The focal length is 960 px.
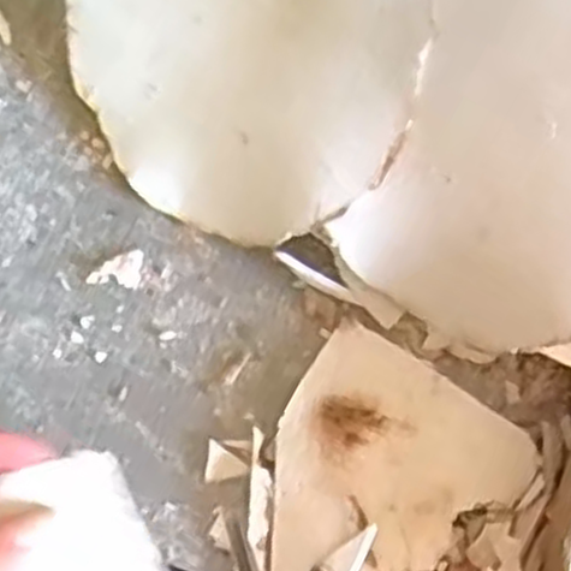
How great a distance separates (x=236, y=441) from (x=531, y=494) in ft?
0.428

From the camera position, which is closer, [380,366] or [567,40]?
[567,40]

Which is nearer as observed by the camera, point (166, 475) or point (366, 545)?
point (366, 545)

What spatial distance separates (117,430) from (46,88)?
181 mm

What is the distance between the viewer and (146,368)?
44.3 centimetres

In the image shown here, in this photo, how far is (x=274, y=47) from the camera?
1.436ft

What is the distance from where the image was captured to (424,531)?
39.2 centimetres

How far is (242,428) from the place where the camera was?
1.406 ft

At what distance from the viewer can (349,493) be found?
40.0 centimetres

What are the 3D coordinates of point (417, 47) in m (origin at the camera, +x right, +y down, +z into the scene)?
(0.055, -0.098, 0.406)

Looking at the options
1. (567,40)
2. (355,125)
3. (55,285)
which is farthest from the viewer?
(55,285)

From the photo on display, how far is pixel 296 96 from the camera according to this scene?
1.418ft

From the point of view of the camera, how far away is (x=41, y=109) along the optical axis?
49.6 centimetres

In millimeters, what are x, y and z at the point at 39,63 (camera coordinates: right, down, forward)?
(-123, -110, 506)

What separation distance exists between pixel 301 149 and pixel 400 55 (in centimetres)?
5.9

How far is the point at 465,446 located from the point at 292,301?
0.350 ft

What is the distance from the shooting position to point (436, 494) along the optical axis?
396mm

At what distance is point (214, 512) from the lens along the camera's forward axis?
41.4cm

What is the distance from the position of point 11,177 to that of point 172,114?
8.7 cm

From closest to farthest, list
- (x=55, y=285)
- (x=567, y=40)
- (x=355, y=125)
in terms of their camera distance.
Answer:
1. (x=567, y=40)
2. (x=355, y=125)
3. (x=55, y=285)

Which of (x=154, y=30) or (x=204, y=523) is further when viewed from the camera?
(x=154, y=30)

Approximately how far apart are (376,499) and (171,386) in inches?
4.28

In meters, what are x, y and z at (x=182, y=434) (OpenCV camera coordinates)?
(-0.046, 0.067, 0.431)
